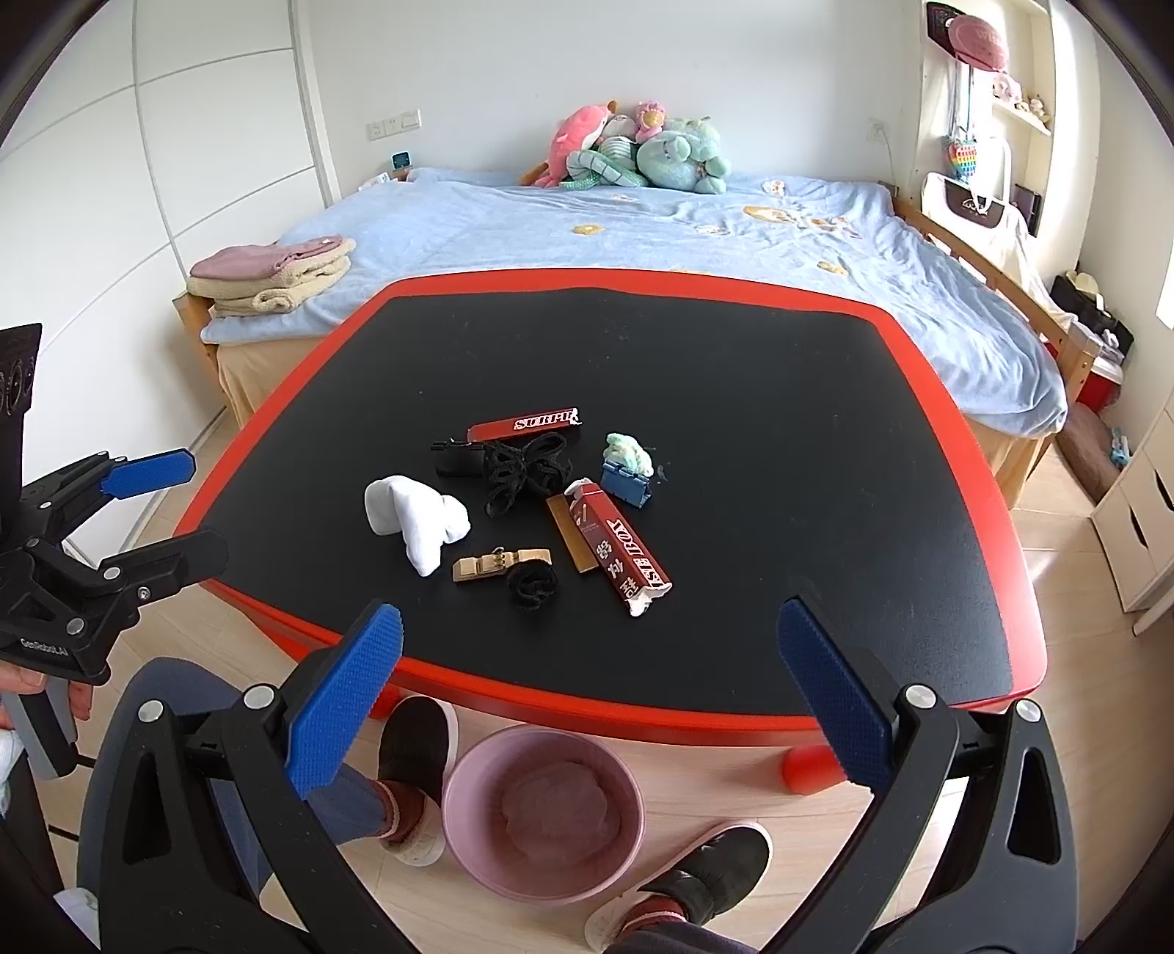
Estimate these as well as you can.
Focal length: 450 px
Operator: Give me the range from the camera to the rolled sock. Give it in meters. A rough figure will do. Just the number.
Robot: 0.24
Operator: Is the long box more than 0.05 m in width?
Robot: no
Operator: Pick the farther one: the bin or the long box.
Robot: bin
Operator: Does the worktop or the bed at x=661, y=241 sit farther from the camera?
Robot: bed
